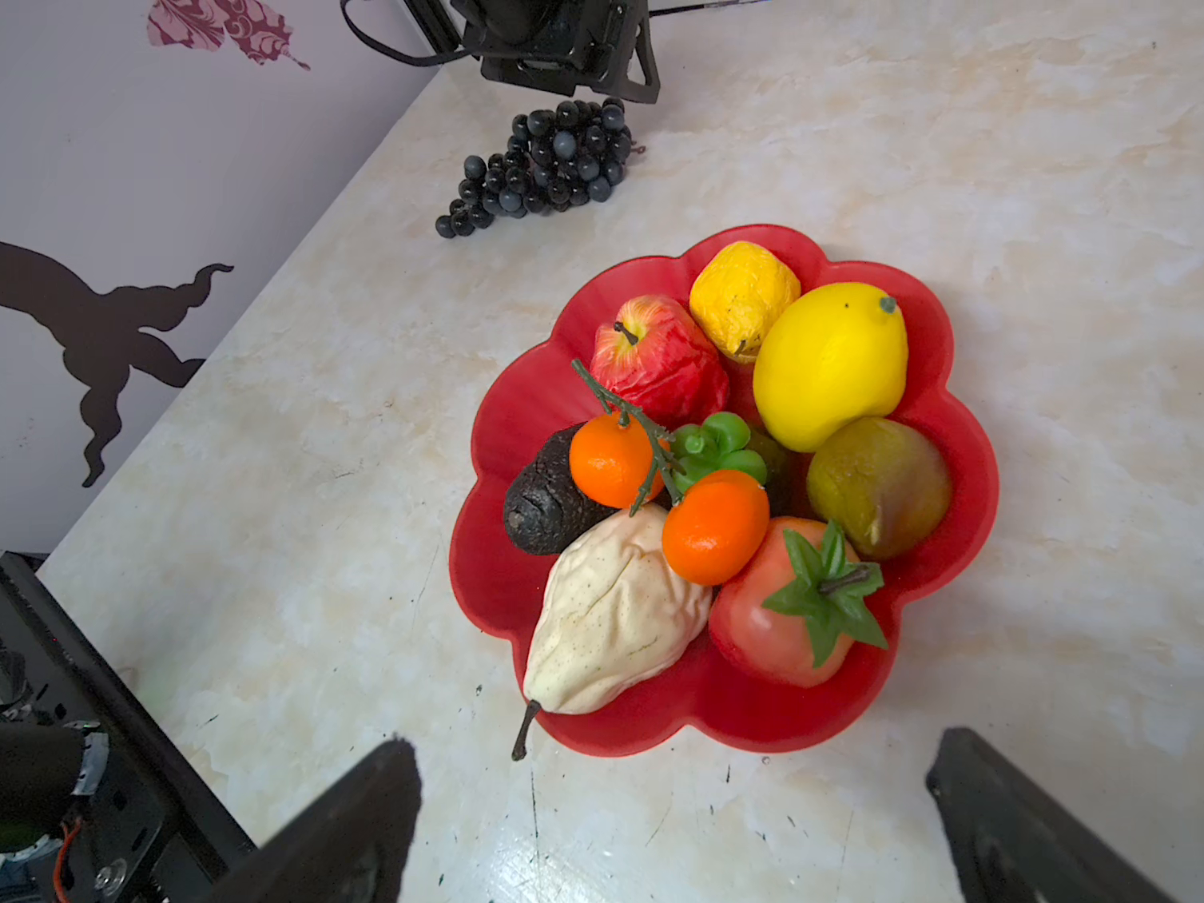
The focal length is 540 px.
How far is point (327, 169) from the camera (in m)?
0.648
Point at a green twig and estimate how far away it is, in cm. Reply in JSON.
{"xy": [661, 464], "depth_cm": 21.6}
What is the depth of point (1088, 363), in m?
0.259
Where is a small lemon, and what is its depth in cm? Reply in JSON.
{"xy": [747, 284], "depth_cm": 26.5}
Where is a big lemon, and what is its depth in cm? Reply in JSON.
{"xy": [832, 361], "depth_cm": 21.7}
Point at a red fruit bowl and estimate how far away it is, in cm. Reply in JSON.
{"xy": [763, 717], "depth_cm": 19.7}
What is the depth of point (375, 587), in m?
0.345
